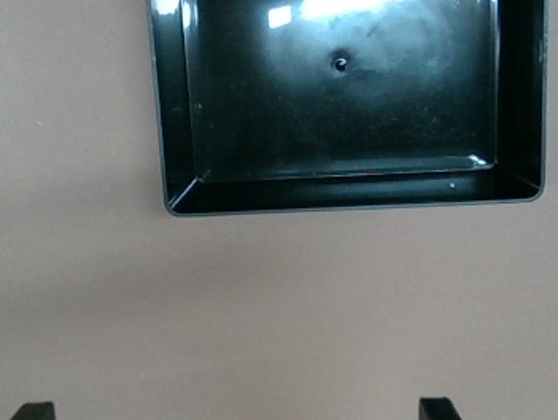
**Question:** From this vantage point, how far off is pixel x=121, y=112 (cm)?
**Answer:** Approximately 61.3 centimetres.

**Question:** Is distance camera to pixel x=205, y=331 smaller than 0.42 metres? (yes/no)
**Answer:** No.

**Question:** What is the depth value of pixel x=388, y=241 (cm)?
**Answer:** Approximately 63.4 centimetres.

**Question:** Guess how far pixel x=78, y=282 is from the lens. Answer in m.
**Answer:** Approximately 0.659 metres.

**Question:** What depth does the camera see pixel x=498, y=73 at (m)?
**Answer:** Approximately 0.586 metres.

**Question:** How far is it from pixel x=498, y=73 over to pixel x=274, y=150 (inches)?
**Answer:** Approximately 9.0 inches.

